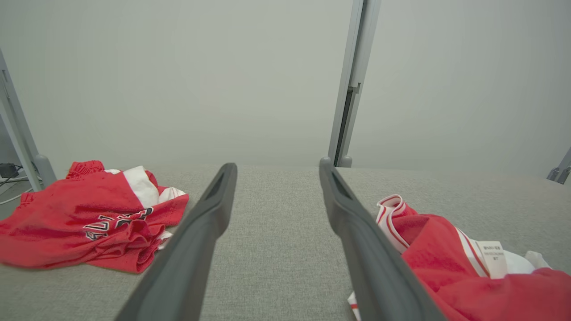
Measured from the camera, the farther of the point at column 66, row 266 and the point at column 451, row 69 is the point at column 451, row 69.
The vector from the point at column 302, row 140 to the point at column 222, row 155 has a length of twelve inches.
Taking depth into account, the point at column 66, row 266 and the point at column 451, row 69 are forty inches apart.
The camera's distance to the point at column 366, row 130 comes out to thirty-one inches.
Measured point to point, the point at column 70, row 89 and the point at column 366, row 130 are thirty-nine inches apart.
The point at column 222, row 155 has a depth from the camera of thirty-one inches.
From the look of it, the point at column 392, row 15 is twenty-five inches from the camera.
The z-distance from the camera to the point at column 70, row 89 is twenty-six inches.
